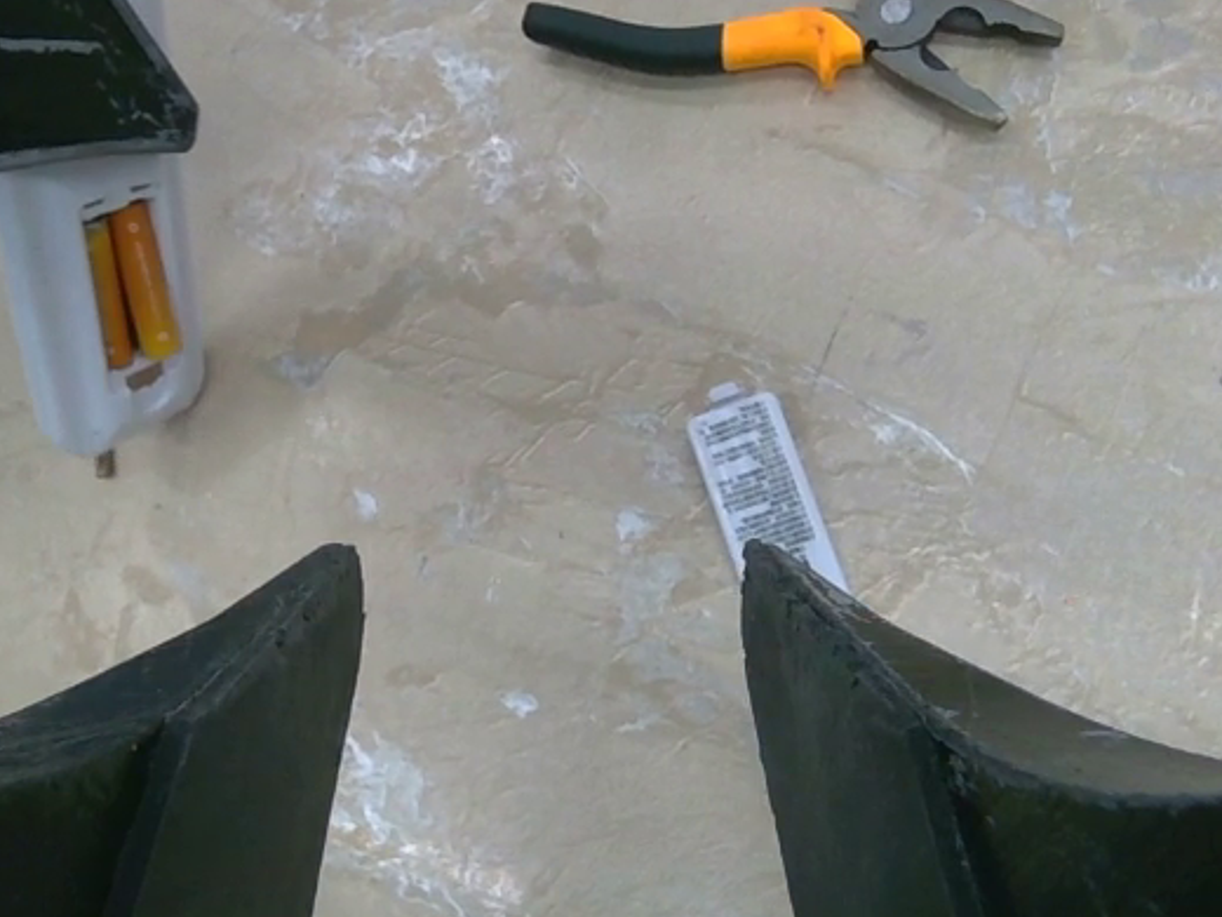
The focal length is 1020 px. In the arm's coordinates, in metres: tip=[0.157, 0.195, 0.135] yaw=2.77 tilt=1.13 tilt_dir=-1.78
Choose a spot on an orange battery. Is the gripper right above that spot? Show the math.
Orange battery: at (142, 271)
Where the gripper would land: (696, 626)
Offset right in the picture ≈ -0.131 m
Offset up in the picture ≈ 0.089 m
Picture right, in the arm's axes = (cos(yaw), sin(yaw)) = (cos(2.77), sin(2.77)) = (-0.932, 0.363)
Picture up, in the arm's axes = (-sin(yaw), cos(yaw)) = (-0.363, -0.932)
Move = offset right × picture right + offset up × picture up = -0.131 × (-0.932, 0.363) + 0.089 × (-0.363, -0.932) = (0.090, -0.131) m
Target = tip + move = (0.157, 0.195) + (0.090, -0.131) = (0.247, 0.064) m
Length of the move = √(0.090² + (-0.131)²) = 0.159 m
Lined up (within 0.02 m)? 0.159 ≥ 0.02, so no
